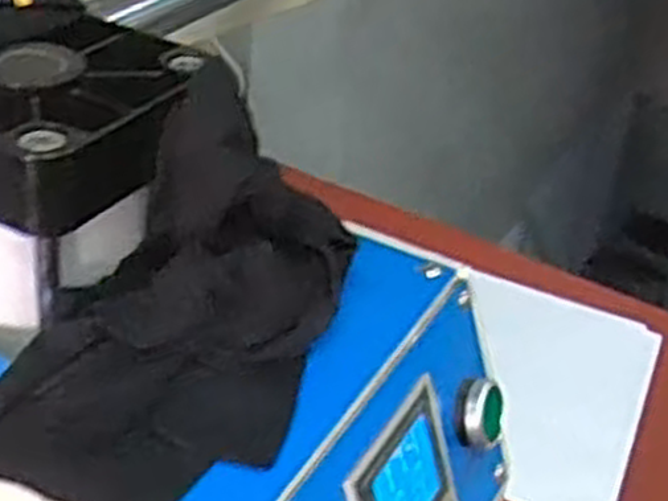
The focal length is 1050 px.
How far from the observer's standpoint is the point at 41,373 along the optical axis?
34.1cm

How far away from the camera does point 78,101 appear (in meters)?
0.384

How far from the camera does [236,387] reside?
36.5 centimetres

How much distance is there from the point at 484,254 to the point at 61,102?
0.893 metres

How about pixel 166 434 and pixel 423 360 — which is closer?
pixel 166 434

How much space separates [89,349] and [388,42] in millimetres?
1788

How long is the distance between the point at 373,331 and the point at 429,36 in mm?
1723

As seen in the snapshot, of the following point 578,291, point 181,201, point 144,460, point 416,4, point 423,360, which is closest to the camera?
point 144,460

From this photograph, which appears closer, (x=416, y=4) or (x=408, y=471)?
(x=408, y=471)

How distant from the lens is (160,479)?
331 millimetres

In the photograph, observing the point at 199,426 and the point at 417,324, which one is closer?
the point at 199,426

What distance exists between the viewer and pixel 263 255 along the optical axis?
37.7 centimetres

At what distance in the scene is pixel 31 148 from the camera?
34.4 centimetres

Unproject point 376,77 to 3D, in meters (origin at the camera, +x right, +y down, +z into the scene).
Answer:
(0.085, -0.350, 2.110)

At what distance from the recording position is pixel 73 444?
0.332 meters

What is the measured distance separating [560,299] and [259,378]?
0.816m

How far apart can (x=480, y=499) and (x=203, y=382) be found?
0.547ft

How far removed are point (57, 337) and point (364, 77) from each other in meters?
1.822

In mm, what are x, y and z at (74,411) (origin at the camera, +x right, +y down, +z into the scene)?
(-83, 51, 338)

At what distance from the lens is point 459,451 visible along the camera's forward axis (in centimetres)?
44.1

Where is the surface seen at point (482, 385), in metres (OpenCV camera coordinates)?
(0.063, 0.057, 0.445)

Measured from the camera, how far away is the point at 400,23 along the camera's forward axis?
205.4 centimetres

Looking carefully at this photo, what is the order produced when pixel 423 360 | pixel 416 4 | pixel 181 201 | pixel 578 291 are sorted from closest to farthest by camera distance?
pixel 181 201
pixel 423 360
pixel 578 291
pixel 416 4
